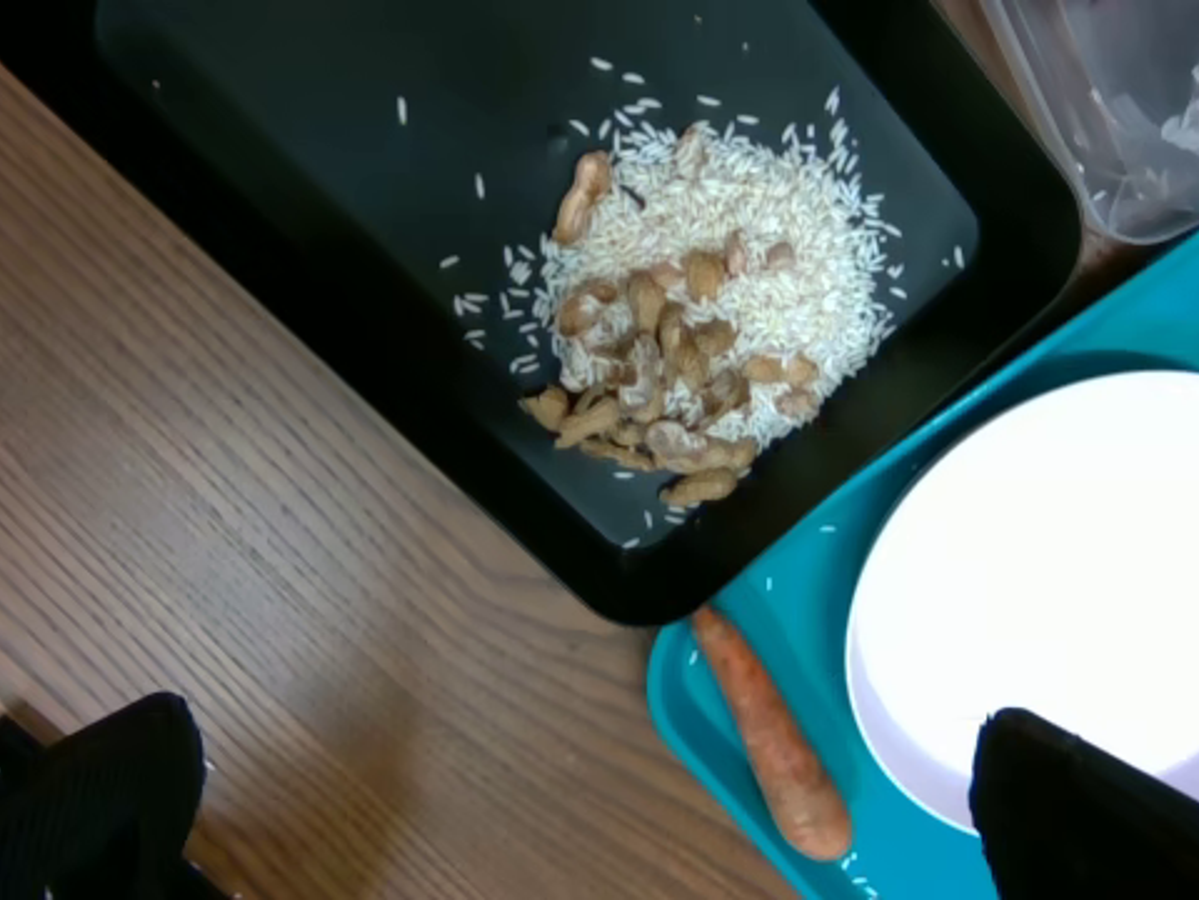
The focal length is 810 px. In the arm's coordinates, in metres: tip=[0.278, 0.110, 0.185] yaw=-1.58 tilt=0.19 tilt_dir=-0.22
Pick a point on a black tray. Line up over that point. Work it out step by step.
Black tray: pixel (228, 98)
Where the gripper would land: (565, 409)
Offset right in the picture ≈ -0.103 m
Offset up in the picture ≈ 0.096 m
Picture right, in the arm's axes = (cos(yaw), sin(yaw)) = (cos(-1.58), sin(-1.58)) = (-0.009, -1.000)
Picture up, in the arm's axes = (-sin(yaw), cos(yaw)) = (1.000, -0.009)
Move = offset right * picture right + offset up * picture up = -0.103 * (-0.009, -1.000) + 0.096 * (1.000, -0.009) = (0.097, 0.102) m
New position = tip + move = (0.278, 0.110) + (0.097, 0.102) = (0.375, 0.212) m
Length of the move = sqrt(0.097^2 + 0.102^2) = 0.141 m
Lined up already (within 0.02 m)? 0.141 >= 0.02, so no
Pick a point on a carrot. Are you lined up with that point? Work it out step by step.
Carrot: pixel (805, 803)
Where the gripper would land: (565, 409)
Offset right in the picture ≈ 0.088 m
Offset up in the picture ≈ -0.143 m
Picture right, in the arm's axes = (cos(yaw), sin(yaw)) = (cos(-1.58), sin(-1.58)) = (-0.009, -1.000)
Picture up, in the arm's axes = (-sin(yaw), cos(yaw)) = (1.000, -0.009)
Move = offset right * picture right + offset up * picture up = 0.088 * (-0.009, -1.000) + (-0.143) * (1.000, -0.009) = (-0.144, -0.087) m
New position = tip + move = (0.278, 0.110) + (-0.144, -0.087) = (0.134, 0.023) m
Length of the move = sqrt((-0.144)^2 + (-0.087)^2) = 0.168 m
Lined up (within 0.02 m)? 0.168 >= 0.02, so no
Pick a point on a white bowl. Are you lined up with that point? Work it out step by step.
White bowl: pixel (1117, 578)
Where the gripper would land: (565, 409)
Offset right in the picture ≈ 0.206 m
Offset up in the picture ≈ -0.065 m
Picture right, in the arm's axes = (cos(yaw), sin(yaw)) = (cos(-1.58), sin(-1.58)) = (-0.009, -1.000)
Picture up, in the arm's axes = (-sin(yaw), cos(yaw)) = (1.000, -0.009)
Move = offset right * picture right + offset up * picture up = 0.206 * (-0.009, -1.000) + (-0.065) * (1.000, -0.009) = (-0.067, -0.205) m
New position = tip + move = (0.278, 0.110) + (-0.067, -0.205) = (0.211, -0.095) m
Length of the move = sqrt((-0.067)^2 + (-0.205)^2) = 0.216 m
Lined up (within 0.02 m)? 0.216 >= 0.02, so no
